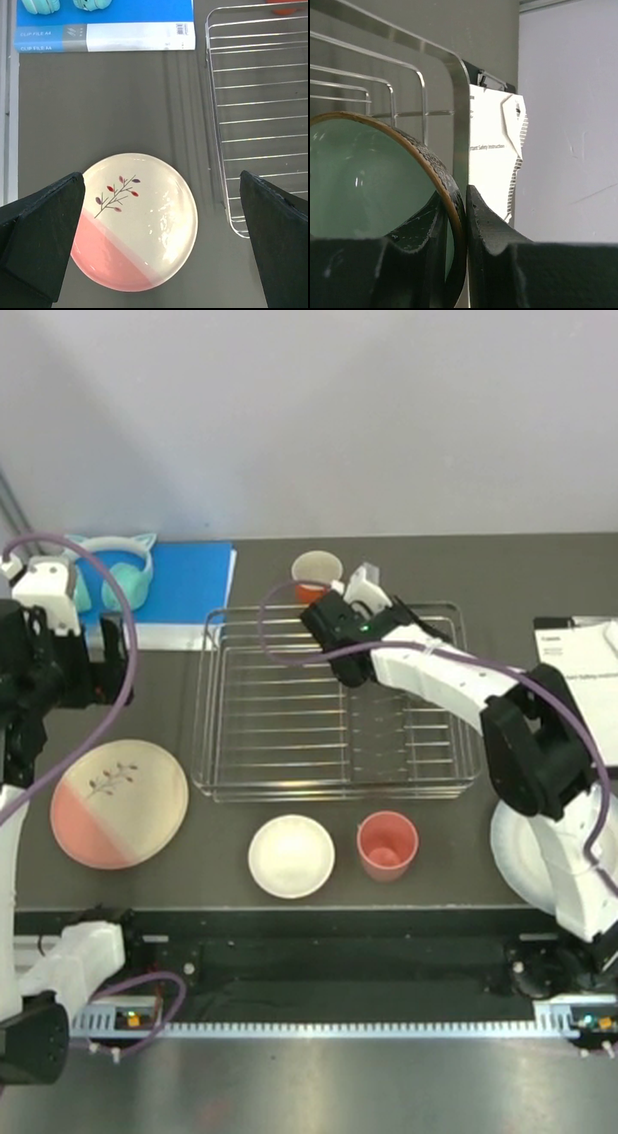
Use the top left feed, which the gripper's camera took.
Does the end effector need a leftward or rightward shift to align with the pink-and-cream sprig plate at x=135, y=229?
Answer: Left
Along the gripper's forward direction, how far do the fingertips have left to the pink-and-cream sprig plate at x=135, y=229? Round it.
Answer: 9 cm
